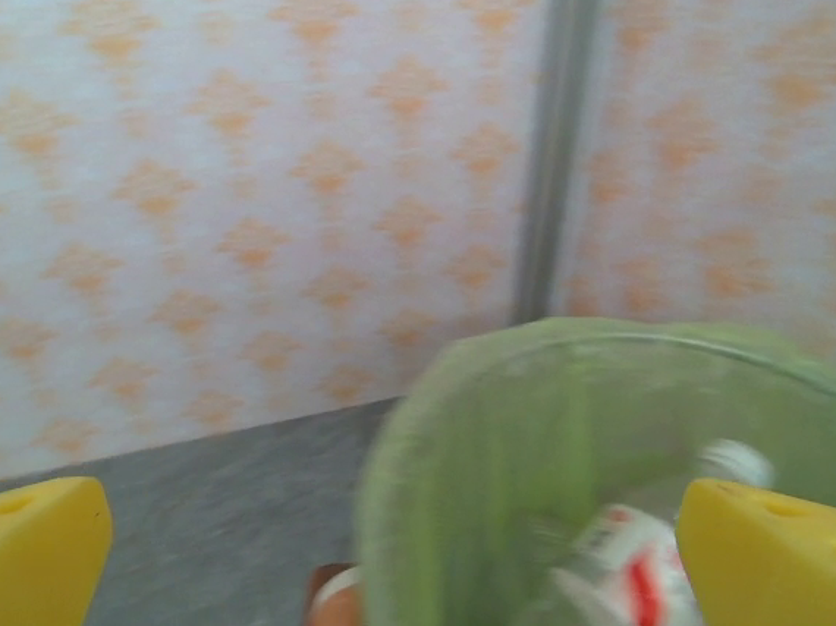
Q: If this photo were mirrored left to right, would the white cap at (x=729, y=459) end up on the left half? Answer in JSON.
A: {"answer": "yes"}
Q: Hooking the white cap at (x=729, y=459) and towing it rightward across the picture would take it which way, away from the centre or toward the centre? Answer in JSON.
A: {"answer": "away from the centre"}
